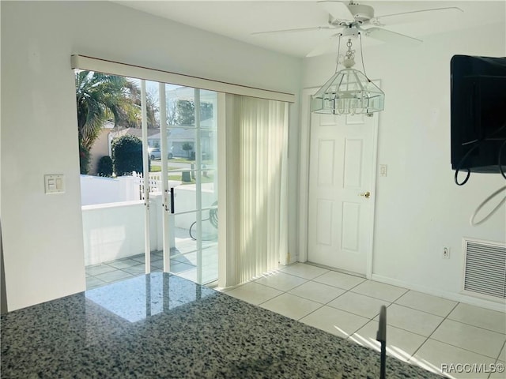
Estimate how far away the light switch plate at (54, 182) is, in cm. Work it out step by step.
Edges: (54, 173), (54, 193)
Actual size ~ 12.9 cm
Size in the image = 193 - 173 = 20 px
Focal length ~ 360 px
Depth = focal length * actual size / size in the image = 360 * 12.9 / 20 = 232.2 cm
